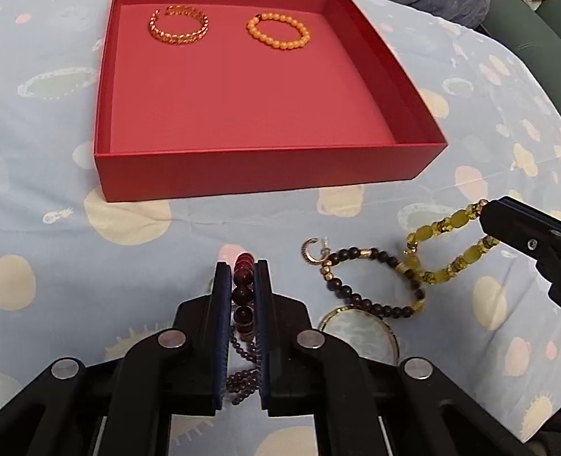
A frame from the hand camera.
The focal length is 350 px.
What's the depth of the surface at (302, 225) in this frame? 232 mm
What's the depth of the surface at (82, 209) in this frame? 189 mm
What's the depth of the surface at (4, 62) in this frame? 211 mm
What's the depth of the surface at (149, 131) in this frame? 226 mm
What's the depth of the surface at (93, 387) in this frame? 67 mm
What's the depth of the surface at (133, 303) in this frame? 179 mm
